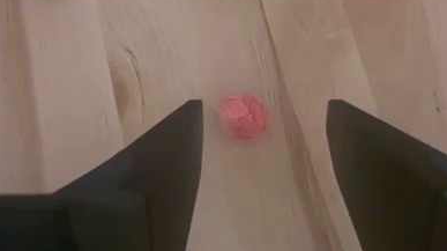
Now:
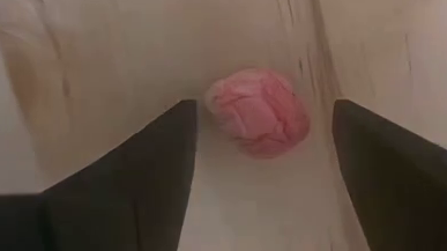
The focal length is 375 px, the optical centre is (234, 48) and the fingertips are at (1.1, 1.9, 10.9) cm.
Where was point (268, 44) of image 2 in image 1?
[249, 79]
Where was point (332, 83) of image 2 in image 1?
[287, 102]
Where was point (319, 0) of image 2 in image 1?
[277, 55]
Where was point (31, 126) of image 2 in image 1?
[123, 122]
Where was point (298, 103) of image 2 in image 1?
[265, 109]
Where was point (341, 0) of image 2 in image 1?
[290, 56]
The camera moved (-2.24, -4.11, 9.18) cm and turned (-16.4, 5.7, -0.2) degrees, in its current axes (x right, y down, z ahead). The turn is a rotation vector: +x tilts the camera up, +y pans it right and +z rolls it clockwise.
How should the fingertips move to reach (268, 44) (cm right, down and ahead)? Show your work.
Match in image 1: (249, 79)
Lens distortion: small
Without the rotation = (249, 79) rotated by (16.4, -5.7, 0.2) degrees = (211, -30)
Parallax in y = -30 - 44 = -74 px
Pixels from centre = -30 - 48 = -78 px
Depth = (focal length × move down - pixels from centre × move ahead) / parallax = (375 × (-4.11) - (-78) × 9.18) / (-74) = (-1541.25 - (-716.04)) / (-74) = -825.21 / (-74) = 11.2 cm
Right of the camera = (x - centre x) × depth / focal length = (268 - 234) × 11.2 / 375 = 1.0 cm
Down from the camera = (y - centre y) × depth / focal length = (44 - 48) × 11.2 / 375 = -0.1 cm
From the fingertips = (right, down, depth) - fingertips = (1.0, -0.1, 11.2) - (1.1, 1.9, 10.9) = (-0.1, -2.0, 0.3) cm
Between the fingers? maybe
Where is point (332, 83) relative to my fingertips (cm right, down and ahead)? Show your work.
Match in image 1: (287, 102)
Lens distortion: small
Without the rotation = (287, 102) rotated by (16.4, -5.7, 0.2) degrees = (249, -6)
Parallax in y = -6 - 83 = -89 px
Pixels from centre = -6 - 48 = -54 px
Depth = (focal length × move down - pixels from centre × move ahead) / parallax = (375 × (-4.11) - (-54) × 9.18) / (-89) = (-1541.25 - (-495.72)) / (-89) = -1045.53 / (-89) = 11.7 cm
Right of the camera = (x - centre x) × depth / focal length = (332 - 234) × 11.7 / 375 = 3.1 cm
Down from the camera = (y - centre y) × depth / focal length = (83 - 48) × 11.7 / 375 = 1.1 cm
From the fingertips = (right, down, depth) - fingertips = (3.1, 1.1, 11.7) - (1.1, 1.9, 10.9) = (2.0, -0.8, 0.8) cm
Between the fingers? maybe
